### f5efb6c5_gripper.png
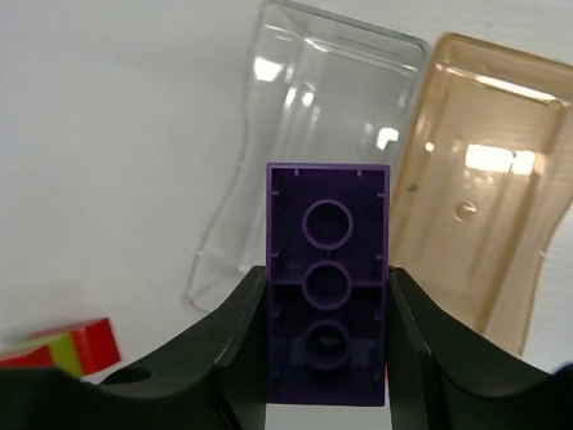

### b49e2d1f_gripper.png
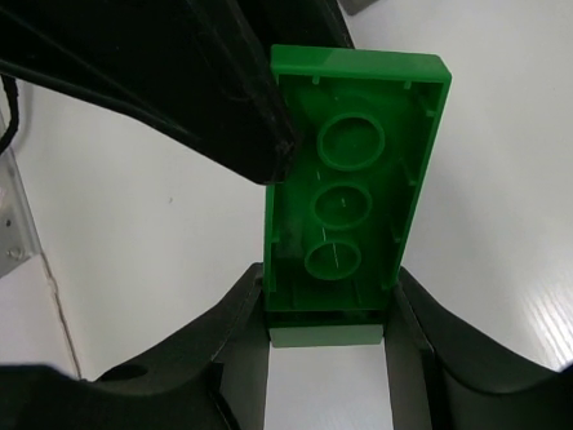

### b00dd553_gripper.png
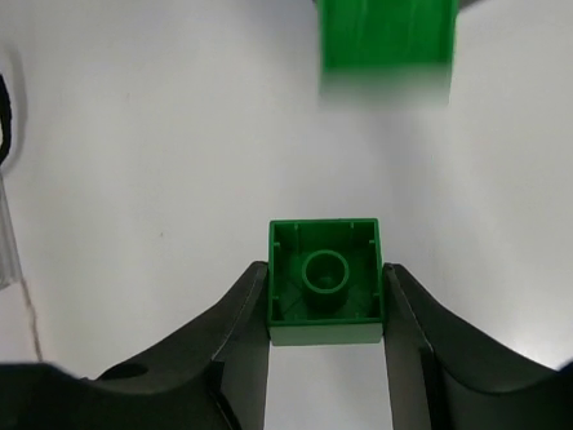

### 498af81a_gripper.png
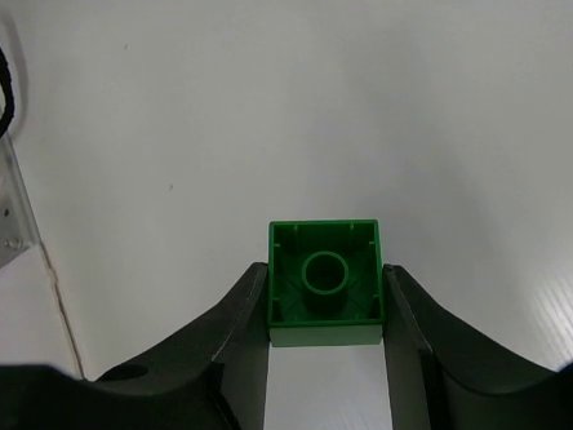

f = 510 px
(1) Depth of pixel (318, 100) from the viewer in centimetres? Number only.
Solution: 36
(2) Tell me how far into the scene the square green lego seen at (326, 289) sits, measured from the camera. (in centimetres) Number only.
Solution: 15
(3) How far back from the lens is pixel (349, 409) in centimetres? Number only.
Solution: 33
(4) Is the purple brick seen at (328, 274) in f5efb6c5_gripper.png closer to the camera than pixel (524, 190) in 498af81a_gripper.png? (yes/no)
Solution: Yes
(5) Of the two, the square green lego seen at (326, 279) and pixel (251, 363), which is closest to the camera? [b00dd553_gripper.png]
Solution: pixel (251, 363)
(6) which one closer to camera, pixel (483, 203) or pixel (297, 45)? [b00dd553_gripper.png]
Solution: pixel (483, 203)
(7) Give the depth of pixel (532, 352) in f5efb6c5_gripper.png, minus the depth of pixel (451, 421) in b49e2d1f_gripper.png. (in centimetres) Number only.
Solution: 22
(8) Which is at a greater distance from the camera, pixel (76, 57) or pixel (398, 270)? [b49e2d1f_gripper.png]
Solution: pixel (398, 270)
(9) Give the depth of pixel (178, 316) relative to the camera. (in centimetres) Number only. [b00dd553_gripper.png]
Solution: 40
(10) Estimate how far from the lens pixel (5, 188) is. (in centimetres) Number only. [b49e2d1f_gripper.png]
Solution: 48
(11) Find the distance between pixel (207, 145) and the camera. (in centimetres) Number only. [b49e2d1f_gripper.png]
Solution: 9
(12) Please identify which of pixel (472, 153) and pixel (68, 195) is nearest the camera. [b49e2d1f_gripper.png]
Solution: pixel (472, 153)
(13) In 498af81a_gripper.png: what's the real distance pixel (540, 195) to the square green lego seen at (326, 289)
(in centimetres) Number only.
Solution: 20
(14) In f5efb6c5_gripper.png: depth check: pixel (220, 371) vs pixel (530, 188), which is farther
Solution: pixel (530, 188)
